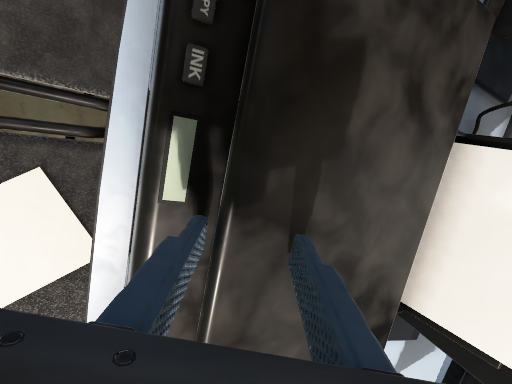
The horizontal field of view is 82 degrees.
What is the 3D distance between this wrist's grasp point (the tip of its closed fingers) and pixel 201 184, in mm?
56

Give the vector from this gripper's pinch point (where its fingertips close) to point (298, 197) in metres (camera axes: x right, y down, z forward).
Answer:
(0.035, -0.031, 0.001)

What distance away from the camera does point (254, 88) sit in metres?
0.168

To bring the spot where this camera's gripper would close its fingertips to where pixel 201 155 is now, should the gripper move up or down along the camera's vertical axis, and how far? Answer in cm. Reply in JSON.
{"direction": "up", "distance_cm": 6.1}

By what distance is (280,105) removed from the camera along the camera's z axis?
0.179 m

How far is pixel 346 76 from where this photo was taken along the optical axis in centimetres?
19.7

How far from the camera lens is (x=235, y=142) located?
17.7 centimetres

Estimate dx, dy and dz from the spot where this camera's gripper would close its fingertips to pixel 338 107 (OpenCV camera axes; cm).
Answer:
(6.2, -9.3, -0.4)

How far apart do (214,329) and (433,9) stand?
0.931 feet

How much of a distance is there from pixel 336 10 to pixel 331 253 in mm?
173

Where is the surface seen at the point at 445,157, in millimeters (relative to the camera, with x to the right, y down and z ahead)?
(183, -33, 282)

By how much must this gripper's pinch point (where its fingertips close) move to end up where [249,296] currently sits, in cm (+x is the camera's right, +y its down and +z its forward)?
(0.0, 4.1, 0.4)

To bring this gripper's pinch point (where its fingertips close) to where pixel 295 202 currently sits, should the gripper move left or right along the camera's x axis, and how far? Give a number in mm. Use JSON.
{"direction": "right", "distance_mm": 33}

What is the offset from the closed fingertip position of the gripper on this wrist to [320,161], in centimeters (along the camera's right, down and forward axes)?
(5.1, -5.6, 0.1)

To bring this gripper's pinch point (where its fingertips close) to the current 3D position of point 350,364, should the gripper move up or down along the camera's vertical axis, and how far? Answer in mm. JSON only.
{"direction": "down", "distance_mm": 19}

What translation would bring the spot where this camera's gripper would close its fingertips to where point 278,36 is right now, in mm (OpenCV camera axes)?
(18, -123, -40)

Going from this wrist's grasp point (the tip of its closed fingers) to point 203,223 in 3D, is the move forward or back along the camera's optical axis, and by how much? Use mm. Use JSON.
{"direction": "back", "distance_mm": 19}

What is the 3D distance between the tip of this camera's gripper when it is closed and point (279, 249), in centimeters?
2.4

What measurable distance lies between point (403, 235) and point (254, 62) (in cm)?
22.0

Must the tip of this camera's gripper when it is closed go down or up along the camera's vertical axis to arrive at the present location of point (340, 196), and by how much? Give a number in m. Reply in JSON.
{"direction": "up", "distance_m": 0.031}
